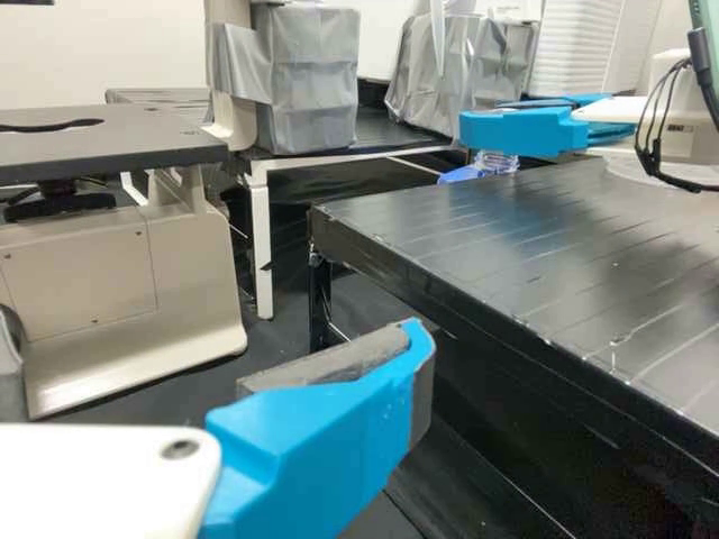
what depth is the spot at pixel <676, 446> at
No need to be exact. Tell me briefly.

The distance from the camera to the spot at pixel <676, 446> is 15 cm.

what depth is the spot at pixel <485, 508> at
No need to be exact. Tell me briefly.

The distance from the camera to the spot at pixel <485, 508> is 28 cm.

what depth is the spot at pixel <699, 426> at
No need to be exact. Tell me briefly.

The distance from the camera to the spot at pixel <699, 426> is 14 cm.

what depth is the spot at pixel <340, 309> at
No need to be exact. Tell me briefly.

The distance from the camera to the spot at pixel <340, 309> is 50 cm.

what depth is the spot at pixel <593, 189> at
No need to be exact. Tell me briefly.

The distance from the camera to the spot at pixel <593, 189> is 37 cm.

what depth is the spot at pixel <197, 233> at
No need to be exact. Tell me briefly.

The distance from the camera to the spot at pixel <197, 233> is 37 cm.

